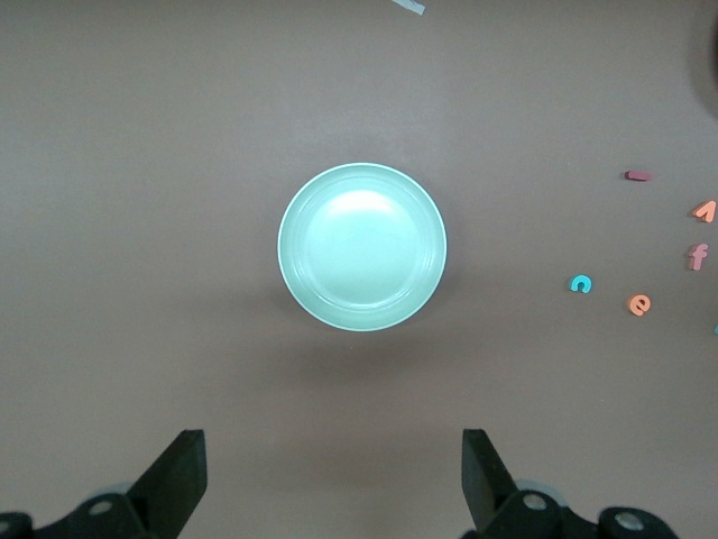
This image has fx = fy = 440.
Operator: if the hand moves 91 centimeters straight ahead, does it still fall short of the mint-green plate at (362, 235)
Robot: No
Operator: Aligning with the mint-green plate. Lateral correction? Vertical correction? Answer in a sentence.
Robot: Translate 1.0 centimeters to the right and 7.7 centimeters up.
